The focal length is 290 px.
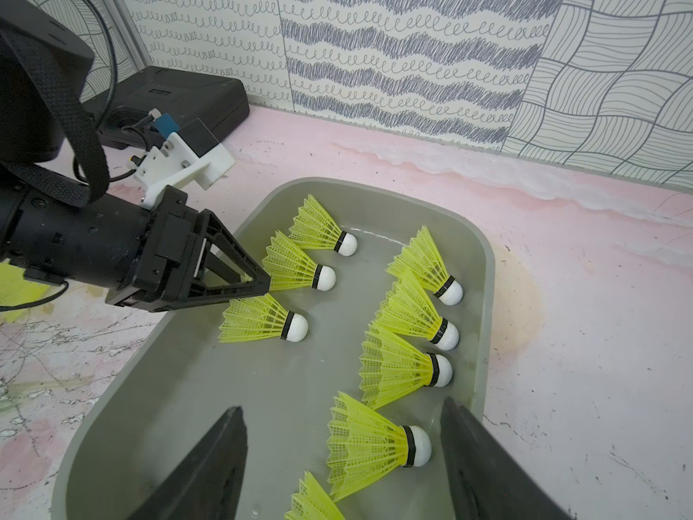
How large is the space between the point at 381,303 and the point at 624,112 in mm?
435

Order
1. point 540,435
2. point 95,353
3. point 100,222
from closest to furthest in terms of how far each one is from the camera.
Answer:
1. point 100,222
2. point 540,435
3. point 95,353

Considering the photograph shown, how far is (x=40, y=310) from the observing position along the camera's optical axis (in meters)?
0.329

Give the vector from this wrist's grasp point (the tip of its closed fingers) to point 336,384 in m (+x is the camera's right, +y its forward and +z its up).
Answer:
(-0.009, 0.178, -0.059)

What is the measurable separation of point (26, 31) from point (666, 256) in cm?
57.7

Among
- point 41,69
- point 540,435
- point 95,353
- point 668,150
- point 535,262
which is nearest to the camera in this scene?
point 41,69

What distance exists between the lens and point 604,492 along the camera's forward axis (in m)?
0.228

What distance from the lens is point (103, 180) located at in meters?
0.145

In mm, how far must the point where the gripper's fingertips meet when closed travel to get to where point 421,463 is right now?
167

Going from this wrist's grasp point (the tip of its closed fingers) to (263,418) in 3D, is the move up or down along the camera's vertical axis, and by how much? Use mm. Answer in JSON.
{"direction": "down", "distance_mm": 82}

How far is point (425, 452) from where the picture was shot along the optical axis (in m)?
0.223

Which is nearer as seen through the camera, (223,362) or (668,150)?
(223,362)

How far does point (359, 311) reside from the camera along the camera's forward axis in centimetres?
31.7

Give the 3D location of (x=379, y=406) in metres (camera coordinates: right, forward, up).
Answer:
(0.027, 0.239, -0.111)

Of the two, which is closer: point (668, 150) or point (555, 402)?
point (555, 402)

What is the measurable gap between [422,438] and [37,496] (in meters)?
0.309

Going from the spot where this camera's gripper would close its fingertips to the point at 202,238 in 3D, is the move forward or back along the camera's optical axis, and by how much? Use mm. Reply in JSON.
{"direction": "forward", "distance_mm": 103}

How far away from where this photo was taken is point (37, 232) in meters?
0.151

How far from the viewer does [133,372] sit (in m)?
0.225

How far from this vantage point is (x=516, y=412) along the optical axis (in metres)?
0.261

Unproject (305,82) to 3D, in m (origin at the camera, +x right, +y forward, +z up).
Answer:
(-0.081, 0.560, 0.322)

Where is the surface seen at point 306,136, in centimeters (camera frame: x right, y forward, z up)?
(-7.4, 52.7, 21.1)

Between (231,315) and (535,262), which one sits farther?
(535,262)

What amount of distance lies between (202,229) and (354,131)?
0.405 meters

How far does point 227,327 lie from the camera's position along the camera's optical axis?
0.266 metres

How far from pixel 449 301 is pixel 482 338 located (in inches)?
2.87

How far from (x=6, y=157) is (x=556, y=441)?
1.314 ft
